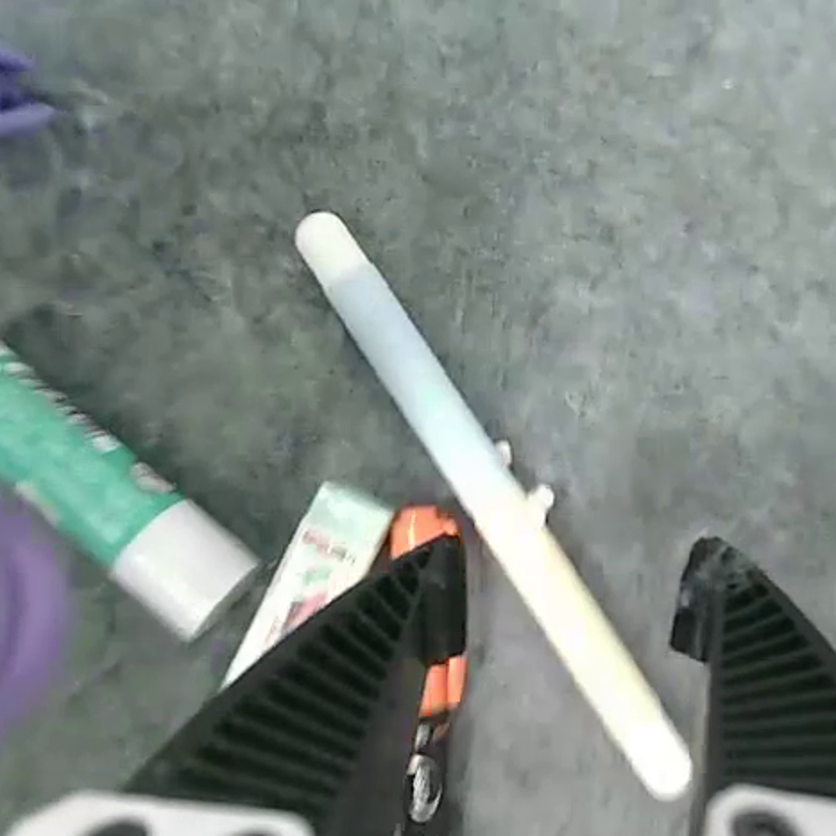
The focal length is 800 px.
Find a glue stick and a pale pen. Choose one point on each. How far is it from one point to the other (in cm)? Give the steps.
Glue stick: pixel (70, 484), depth ~ 16.3 cm
Pale pen: pixel (473, 475), depth ~ 17.5 cm
Difference in the image plane ~ 8.0 cm
Depth difference = 17.5 - 16.3 = 1.2 cm
Straight-line distance = sqrt(difference in the image plane**2 + depth difference**2) = sqrt(8.0**2 + 1.2**2) = 8.1 cm
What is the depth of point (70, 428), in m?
0.168
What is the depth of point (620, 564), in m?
0.181
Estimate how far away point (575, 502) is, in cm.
18.2
